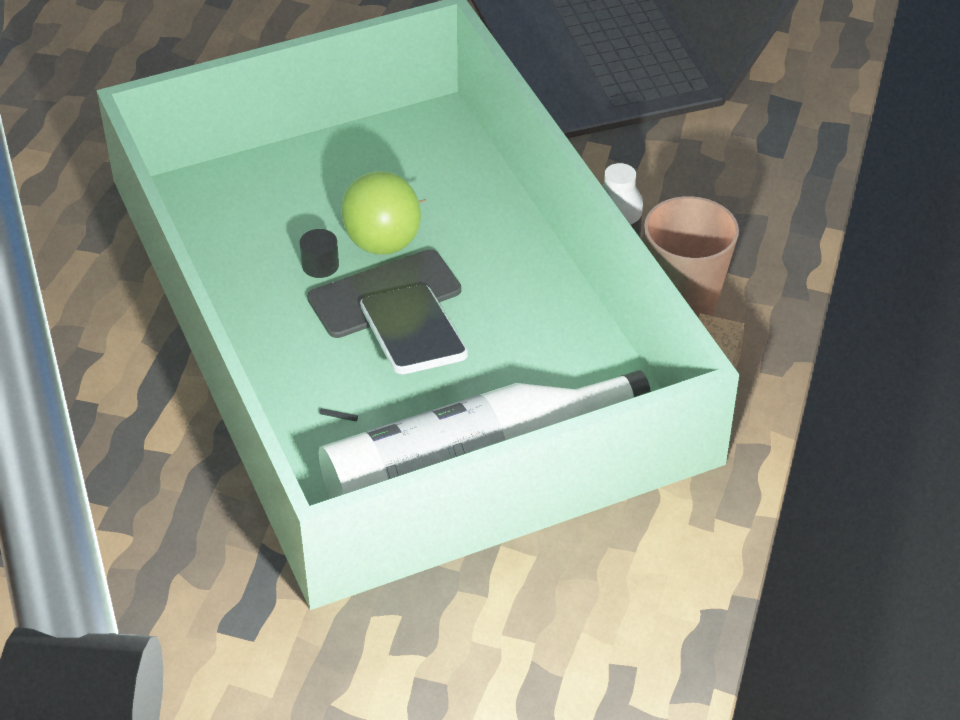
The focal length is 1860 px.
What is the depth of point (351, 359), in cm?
176.8
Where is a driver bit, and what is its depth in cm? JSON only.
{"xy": [338, 414], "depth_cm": 171.3}
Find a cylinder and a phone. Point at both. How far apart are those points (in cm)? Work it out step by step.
Cylinder: pixel (319, 253), depth ≈ 182.1 cm
Phone: pixel (384, 278), depth ≈ 183.2 cm
Gap across the image ≈ 6.8 cm
Depth gap = 183.2 − 182.1 = 1.1 cm
Distance = √(gap across the image² + depth gap²) = √(6.8² + 1.1²) = 6.9 cm
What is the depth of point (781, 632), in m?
2.394
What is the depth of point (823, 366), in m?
2.715
